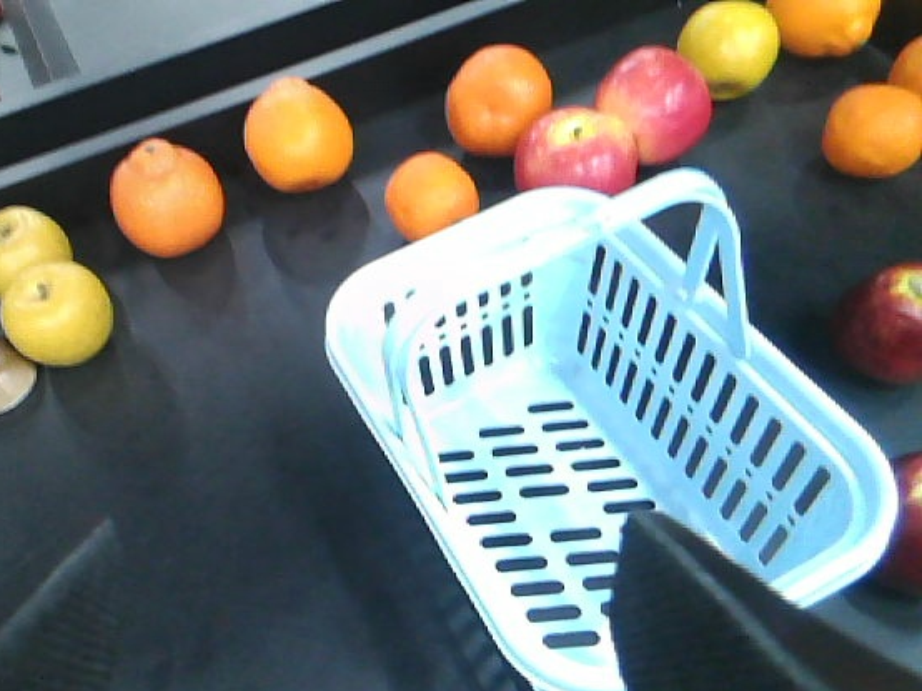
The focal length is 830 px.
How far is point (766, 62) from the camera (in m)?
0.706
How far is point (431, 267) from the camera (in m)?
0.498
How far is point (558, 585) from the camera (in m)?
0.514
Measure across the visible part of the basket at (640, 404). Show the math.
Real size ≈ 19.8 cm
Opposite edges: (431, 530), (759, 333)
Size in pixels = √((759 − 431)² + (530 − 333)²) = 383 px
